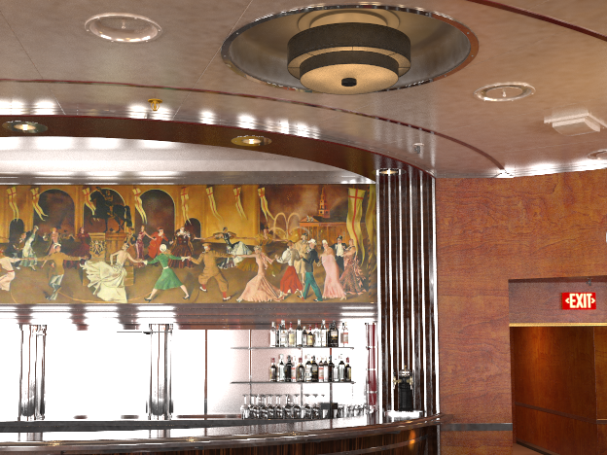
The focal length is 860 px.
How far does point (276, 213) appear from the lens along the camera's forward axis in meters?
9.60

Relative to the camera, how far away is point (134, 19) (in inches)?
203

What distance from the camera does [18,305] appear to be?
939cm

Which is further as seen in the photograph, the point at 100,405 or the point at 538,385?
the point at 538,385

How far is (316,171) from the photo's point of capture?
9604 millimetres

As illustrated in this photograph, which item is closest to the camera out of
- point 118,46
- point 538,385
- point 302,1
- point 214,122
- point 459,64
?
point 302,1

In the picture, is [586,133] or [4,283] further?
[4,283]

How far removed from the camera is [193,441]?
6364 millimetres

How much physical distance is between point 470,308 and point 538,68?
378cm

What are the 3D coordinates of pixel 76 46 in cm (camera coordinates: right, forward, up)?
(-143, 549, 114)

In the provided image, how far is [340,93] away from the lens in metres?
5.94

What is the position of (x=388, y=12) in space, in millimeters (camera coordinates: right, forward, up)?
(534, 5483, 1350)

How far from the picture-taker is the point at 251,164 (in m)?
9.61

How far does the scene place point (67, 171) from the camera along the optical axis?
31.5 ft

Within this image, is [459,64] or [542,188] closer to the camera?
[459,64]

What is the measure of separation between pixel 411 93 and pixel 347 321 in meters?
3.56

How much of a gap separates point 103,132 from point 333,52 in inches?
108

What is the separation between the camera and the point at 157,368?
935 cm

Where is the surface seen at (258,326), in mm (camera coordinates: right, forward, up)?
(-506, 9611, -1106)

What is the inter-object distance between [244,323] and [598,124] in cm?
423

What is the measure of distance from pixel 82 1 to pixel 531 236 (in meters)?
5.85

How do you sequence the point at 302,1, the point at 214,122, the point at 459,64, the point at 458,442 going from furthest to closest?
the point at 458,442, the point at 214,122, the point at 459,64, the point at 302,1

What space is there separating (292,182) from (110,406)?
3206 millimetres
